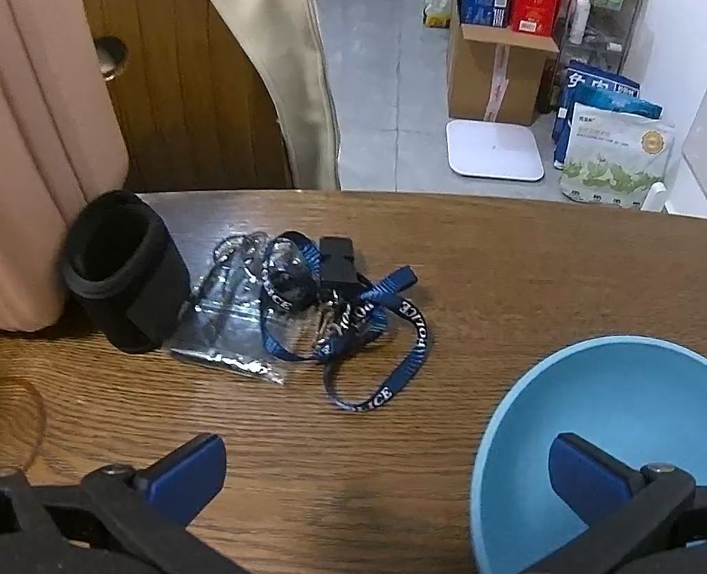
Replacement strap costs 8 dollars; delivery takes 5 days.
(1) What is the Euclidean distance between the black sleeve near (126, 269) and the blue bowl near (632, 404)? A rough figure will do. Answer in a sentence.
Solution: The real-world distance between the black sleeve near (126, 269) and the blue bowl near (632, 404) is approximately 25 centimeters.
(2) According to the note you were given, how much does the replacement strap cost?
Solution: The replacement strap costs 8 dollars.
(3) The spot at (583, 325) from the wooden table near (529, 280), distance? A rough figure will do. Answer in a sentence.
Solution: distance from the spot at (583, 325) to the wooden table near (529, 280) is roughly 5 centimeters
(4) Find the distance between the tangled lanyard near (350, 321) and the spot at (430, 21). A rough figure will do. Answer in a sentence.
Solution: distance from the tangled lanyard near (350, 321) to the spot at (430, 21) is roughly 235 centimeters
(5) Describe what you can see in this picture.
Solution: A blue bowl, a tangled blue lanyard, a clear plastic bag and a black cylindrical sleeve are on a wooden surface, with boxes and bags on the tiled floor behind.
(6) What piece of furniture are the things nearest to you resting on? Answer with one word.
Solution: Table
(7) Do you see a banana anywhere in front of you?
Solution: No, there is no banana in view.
